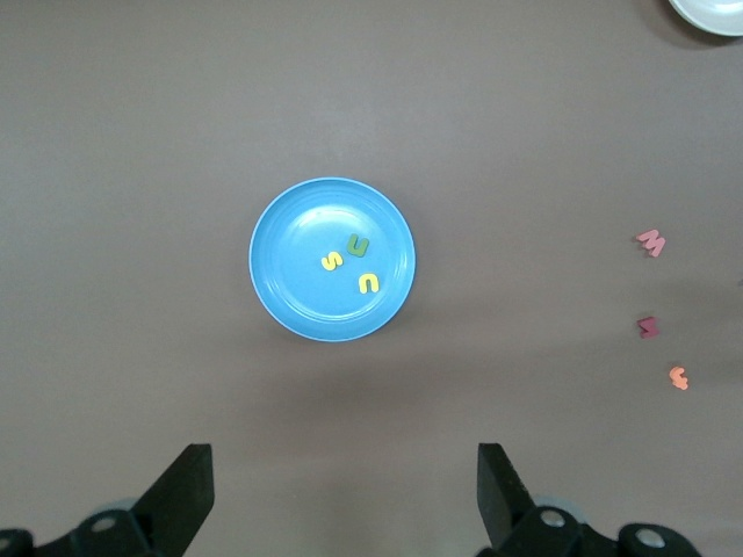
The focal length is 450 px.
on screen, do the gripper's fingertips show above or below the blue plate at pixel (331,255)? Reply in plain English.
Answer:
In the photo, the gripper's fingertips are below the blue plate at pixel (331,255).
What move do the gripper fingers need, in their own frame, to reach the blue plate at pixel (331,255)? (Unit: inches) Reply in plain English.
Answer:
1.7 in left, 2.4 in up and 15.5 in forward, relative to the hand.
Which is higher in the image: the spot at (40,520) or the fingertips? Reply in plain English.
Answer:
In the image, the fingertips appear higher than the spot at (40,520).
